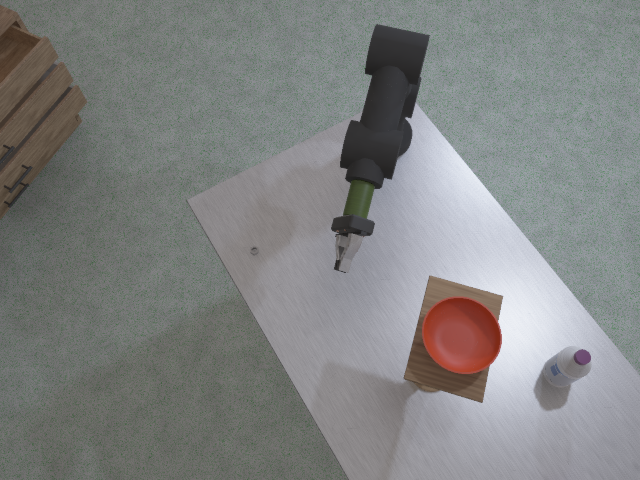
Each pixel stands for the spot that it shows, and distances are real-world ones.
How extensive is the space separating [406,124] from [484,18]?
137.0 centimetres

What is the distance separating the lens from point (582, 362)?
1.216 m

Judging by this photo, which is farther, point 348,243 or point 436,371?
point 348,243

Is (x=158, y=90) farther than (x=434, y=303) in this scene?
Yes

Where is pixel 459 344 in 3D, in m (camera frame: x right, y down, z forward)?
(0.251, 0.188, 1.095)

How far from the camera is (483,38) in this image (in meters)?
2.626

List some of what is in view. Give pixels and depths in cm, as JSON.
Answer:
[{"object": "bottle", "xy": [567, 366], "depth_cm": 124.6}]

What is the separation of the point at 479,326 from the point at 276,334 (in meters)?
0.485

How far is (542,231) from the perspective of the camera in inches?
88.28

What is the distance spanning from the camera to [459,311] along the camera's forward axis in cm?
111.4

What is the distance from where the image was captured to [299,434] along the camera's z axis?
1.946 m

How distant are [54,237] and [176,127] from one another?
2.061 ft

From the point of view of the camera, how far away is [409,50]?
3.783 feet

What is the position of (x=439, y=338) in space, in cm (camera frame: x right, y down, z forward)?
(21.6, 17.8, 110.0)

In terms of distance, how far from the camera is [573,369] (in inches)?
48.81

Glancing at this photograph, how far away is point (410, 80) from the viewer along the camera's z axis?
1187 millimetres

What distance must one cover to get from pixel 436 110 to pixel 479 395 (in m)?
1.628
